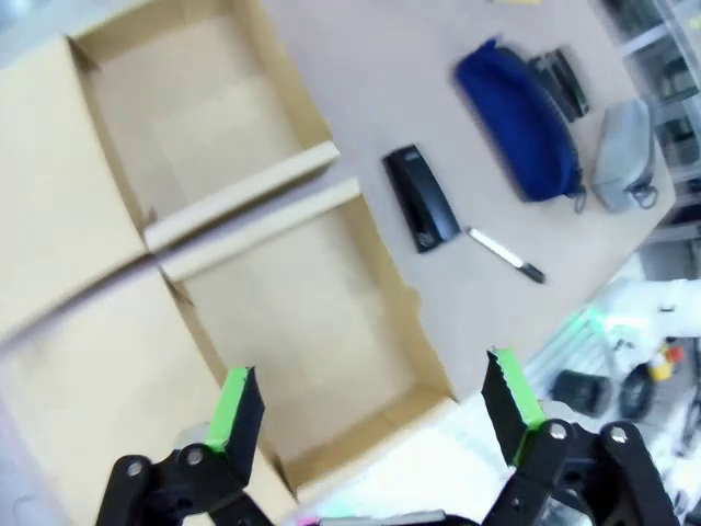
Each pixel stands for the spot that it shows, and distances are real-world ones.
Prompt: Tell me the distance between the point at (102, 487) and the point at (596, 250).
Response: Approx. 715 millimetres.

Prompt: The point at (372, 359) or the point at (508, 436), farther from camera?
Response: The point at (372, 359).

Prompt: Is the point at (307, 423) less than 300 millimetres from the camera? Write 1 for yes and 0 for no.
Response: 0

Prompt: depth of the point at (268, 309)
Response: Approx. 401 millimetres.

